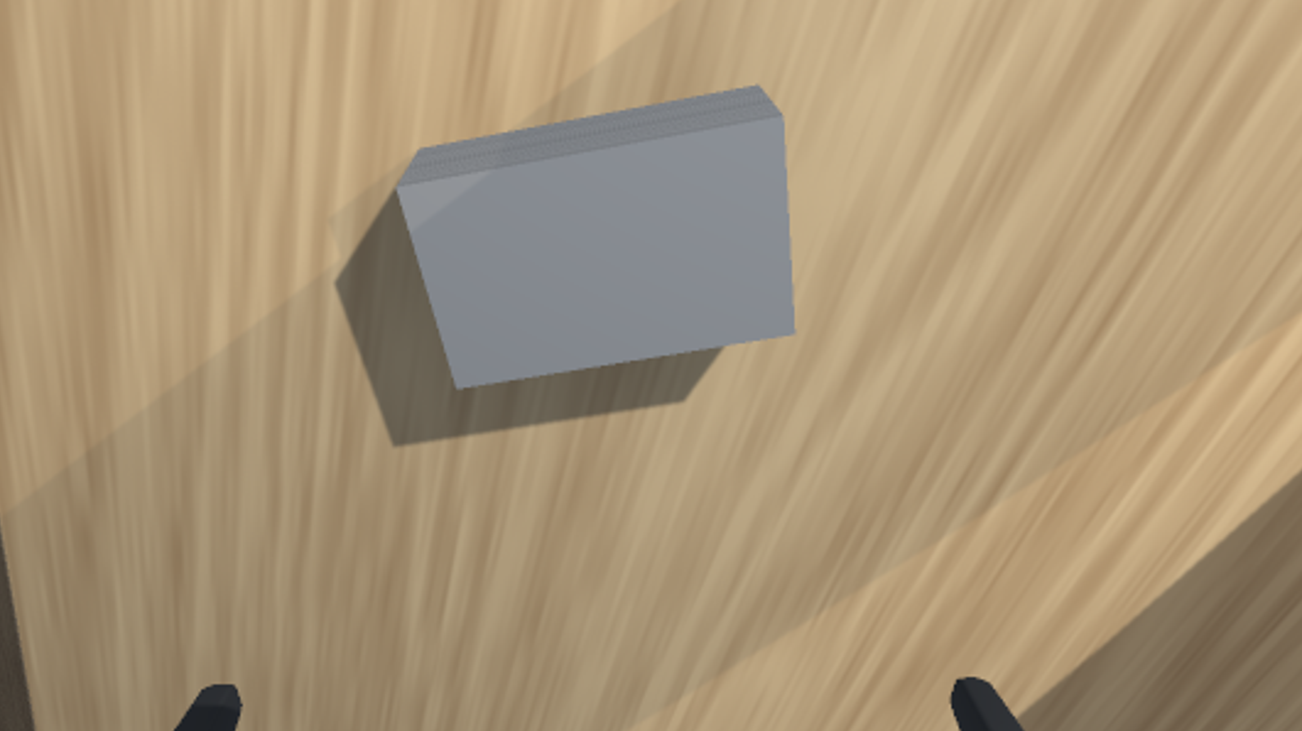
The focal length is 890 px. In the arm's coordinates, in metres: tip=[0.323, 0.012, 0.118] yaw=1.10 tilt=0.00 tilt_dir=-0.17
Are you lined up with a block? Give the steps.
Block: pixel (606, 236)
Spot straight below the gripper: (591, 301)
Gap right in the picture ≈ 0.003 m
Gap up in the picture ≈ 0.015 m
Picture right, in the arm's axes = (cos(yaw), sin(yaw)) = (cos(1.10), sin(1.10)) = (0.454, 0.891)
Picture up, in the arm's axes = (-sin(yaw), cos(yaw)) = (-0.891, 0.454)
Move = gap right * picture right + gap up * picture up = 0.003 * (0.454, 0.891) + 0.015 * (-0.891, 0.454) = (-0.012, 0.009) m
Target = tip + move = (0.323, 0.012) + (-0.012, 0.009) = (0.311, 0.021) m
Length of the move = sqrt((-0.012)^2 + 0.009^2) = 0.015 m
Lined up (within 0.02 m)? 0.015 < 0.02, so yes
